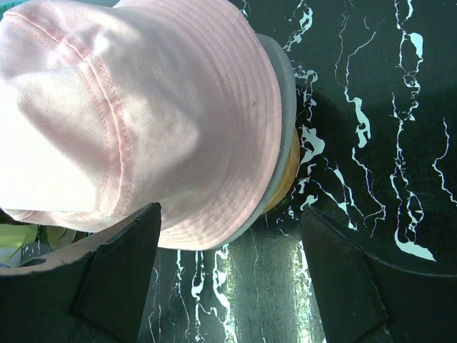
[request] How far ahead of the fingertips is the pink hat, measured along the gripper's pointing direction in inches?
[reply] 1.7
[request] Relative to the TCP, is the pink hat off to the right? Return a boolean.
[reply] False
